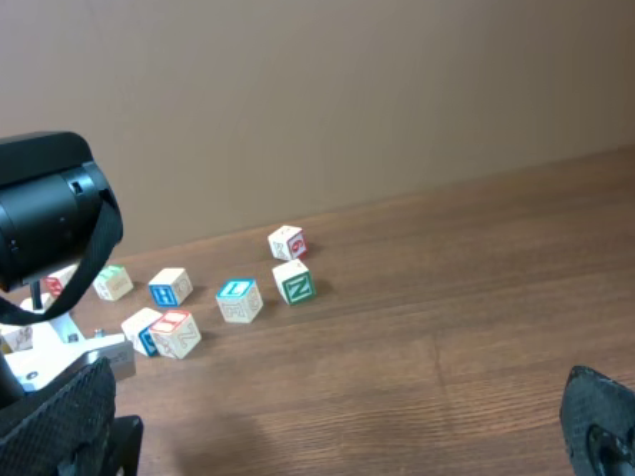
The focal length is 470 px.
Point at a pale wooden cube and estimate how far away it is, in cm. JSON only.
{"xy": [176, 333], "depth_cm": 41.1}
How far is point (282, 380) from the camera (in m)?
0.36
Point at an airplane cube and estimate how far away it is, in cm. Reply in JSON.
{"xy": [239, 299], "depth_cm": 43.5}
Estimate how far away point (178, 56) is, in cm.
55.8
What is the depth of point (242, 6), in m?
0.54
